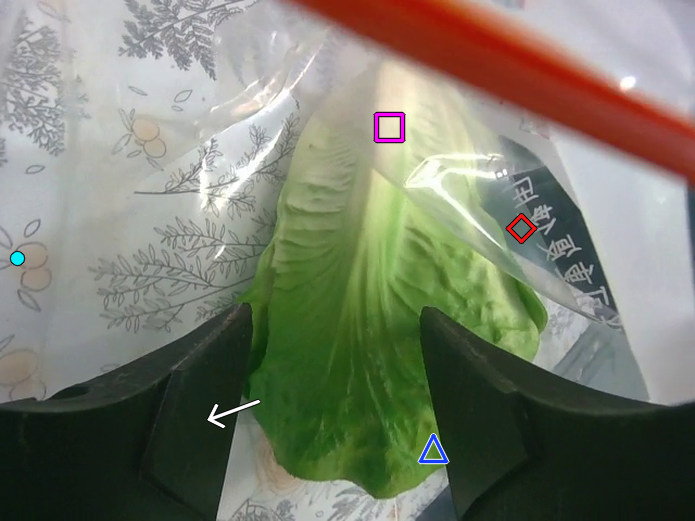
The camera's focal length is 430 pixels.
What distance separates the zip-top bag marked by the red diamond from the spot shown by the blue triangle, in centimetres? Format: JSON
{"estimate_cm": 10}

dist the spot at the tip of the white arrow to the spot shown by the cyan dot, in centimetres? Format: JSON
{"estimate_cm": 9}

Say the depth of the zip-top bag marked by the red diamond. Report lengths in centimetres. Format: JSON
{"estimate_cm": 18}

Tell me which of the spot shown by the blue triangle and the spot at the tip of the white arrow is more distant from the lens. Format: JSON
{"estimate": "spot shown by the blue triangle"}

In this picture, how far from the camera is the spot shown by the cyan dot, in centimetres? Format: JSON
{"estimate_cm": 14}

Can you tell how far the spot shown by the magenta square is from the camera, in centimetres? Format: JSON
{"estimate_cm": 16}

